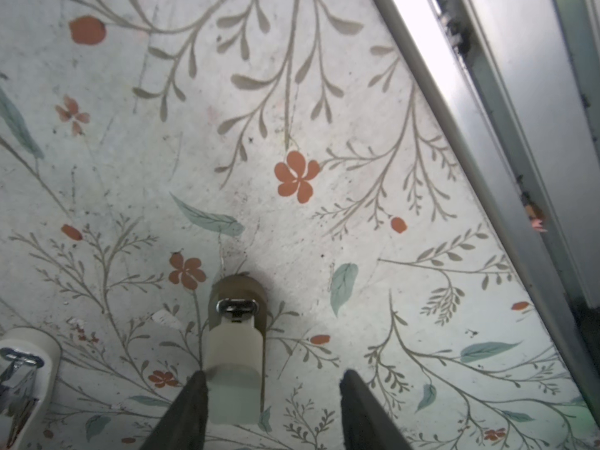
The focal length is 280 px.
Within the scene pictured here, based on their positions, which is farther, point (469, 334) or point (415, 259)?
point (469, 334)

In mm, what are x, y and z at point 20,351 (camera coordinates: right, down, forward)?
(-134, 56, 121)

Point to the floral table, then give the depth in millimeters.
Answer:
[132,150], 98 millimeters

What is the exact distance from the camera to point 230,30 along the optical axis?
87mm

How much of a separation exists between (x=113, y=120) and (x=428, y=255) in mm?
141

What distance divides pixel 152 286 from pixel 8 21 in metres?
0.099

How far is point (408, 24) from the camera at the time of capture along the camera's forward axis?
0.095 m

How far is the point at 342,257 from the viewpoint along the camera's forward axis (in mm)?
131

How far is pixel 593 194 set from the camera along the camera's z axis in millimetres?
134

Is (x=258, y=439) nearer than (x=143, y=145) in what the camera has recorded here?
No

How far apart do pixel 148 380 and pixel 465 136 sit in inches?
7.58

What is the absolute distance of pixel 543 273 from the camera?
0.496 ft

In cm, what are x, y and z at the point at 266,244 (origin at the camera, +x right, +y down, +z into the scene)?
(-1.5, 0.8, 12.3)

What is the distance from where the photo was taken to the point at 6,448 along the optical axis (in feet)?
0.424

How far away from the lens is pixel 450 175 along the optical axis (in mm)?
120

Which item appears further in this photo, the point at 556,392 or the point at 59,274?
the point at 556,392

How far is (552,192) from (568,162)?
0.012 metres

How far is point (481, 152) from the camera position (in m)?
0.118
